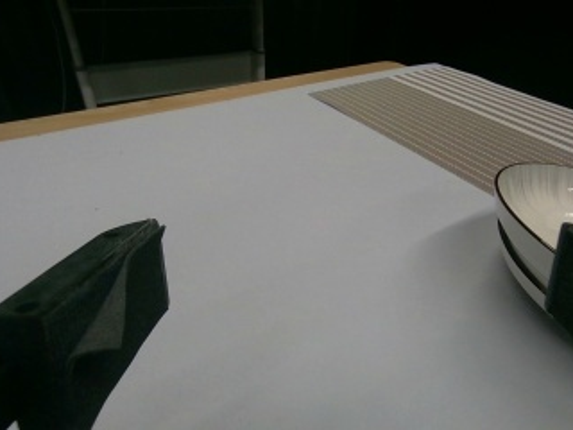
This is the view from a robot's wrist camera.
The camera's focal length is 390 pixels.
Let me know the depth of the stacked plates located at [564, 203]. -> Depth: 282 millimeters.
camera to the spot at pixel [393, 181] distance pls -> 341 millimeters or so.
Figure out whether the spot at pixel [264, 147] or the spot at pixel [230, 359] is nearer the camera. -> That's the spot at pixel [230, 359].
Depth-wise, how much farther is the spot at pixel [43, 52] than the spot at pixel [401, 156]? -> Close to 1061 millimeters.
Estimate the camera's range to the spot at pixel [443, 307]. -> Approximately 227 millimeters.
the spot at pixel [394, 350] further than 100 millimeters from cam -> Yep
